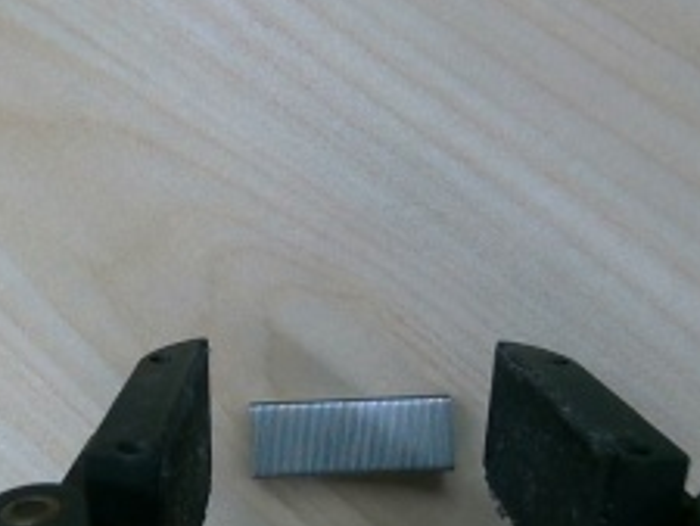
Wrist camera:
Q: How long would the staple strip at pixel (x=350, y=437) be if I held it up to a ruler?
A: About 33 mm
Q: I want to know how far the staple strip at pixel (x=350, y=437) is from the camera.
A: About 115 mm
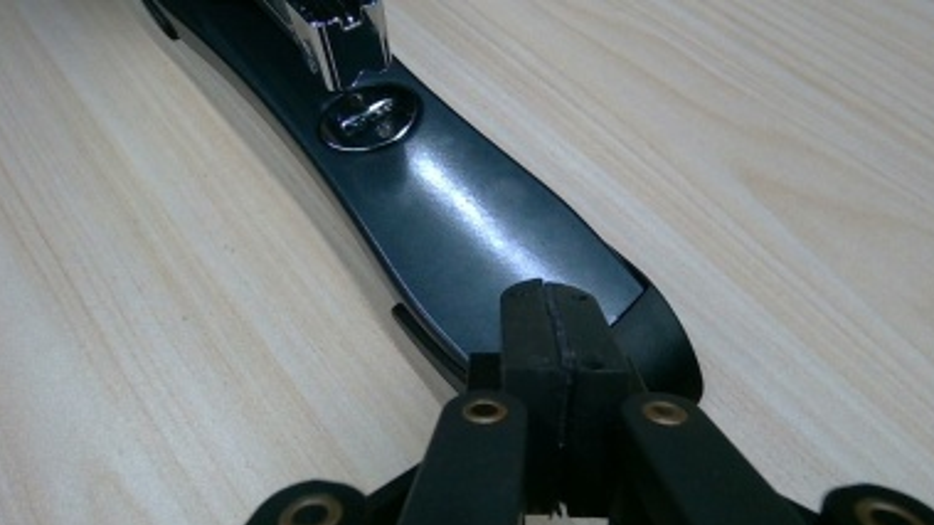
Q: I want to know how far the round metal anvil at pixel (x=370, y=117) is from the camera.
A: About 141 mm
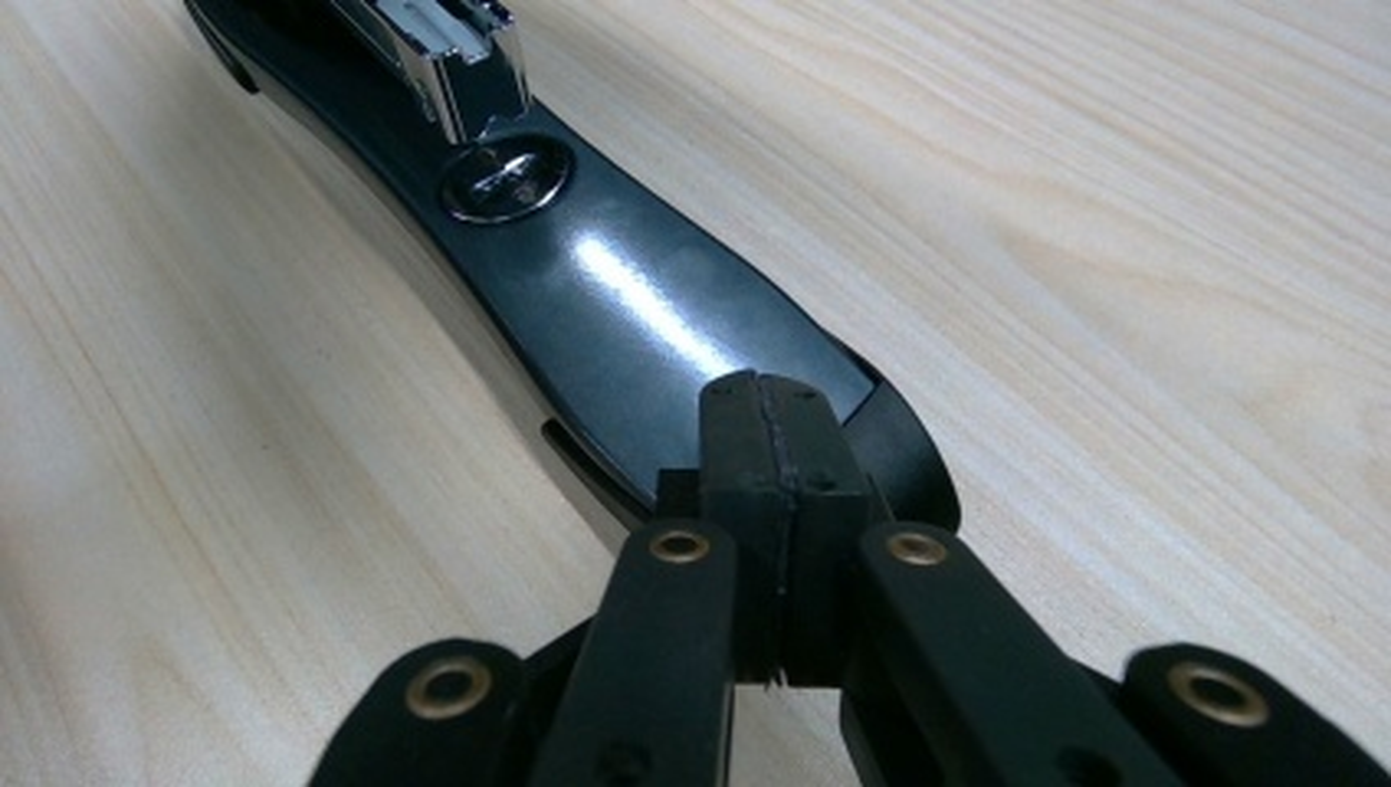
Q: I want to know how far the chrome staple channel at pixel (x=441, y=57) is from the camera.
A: About 121 mm
